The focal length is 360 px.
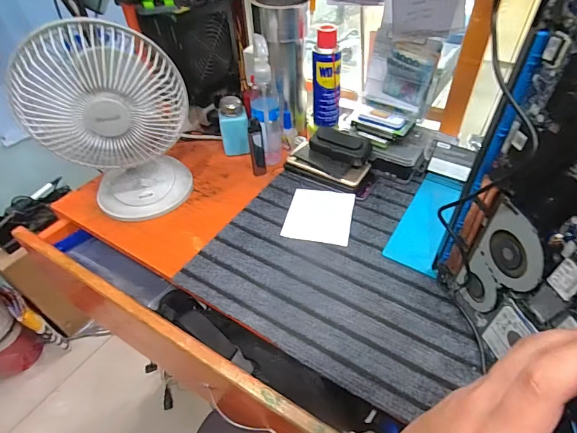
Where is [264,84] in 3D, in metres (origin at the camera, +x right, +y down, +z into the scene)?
(-0.038, -0.220, 0.599)

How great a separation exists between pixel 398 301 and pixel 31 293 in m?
1.210

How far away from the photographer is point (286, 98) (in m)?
0.683

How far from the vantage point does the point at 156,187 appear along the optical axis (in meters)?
0.617

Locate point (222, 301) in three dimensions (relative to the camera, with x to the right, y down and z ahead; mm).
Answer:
(-85, 111, 475)

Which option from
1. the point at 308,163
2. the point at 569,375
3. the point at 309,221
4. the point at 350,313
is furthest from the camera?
the point at 308,163

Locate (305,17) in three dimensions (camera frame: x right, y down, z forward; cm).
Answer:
(2.9, -33.3, 59.7)

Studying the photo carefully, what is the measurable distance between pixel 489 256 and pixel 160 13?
0.595 metres

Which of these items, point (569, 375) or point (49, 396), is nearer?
point (569, 375)

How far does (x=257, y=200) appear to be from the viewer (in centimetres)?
61.1

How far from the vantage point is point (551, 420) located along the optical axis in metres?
0.166

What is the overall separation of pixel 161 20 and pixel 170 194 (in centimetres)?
28.4

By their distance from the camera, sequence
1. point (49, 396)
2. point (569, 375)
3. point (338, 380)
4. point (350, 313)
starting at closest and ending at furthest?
point (569, 375) → point (338, 380) → point (350, 313) → point (49, 396)

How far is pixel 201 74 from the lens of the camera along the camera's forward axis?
0.666m

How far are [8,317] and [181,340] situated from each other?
40.82 inches

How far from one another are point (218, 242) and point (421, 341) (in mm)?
314

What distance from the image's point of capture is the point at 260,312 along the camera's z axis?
461 mm

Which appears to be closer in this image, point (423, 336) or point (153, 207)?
point (423, 336)

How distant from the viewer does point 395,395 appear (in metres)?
0.380

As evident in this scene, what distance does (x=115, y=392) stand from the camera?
3.762 ft

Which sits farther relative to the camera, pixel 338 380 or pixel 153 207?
pixel 153 207

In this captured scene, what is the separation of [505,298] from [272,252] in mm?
305

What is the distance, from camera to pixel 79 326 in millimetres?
1317
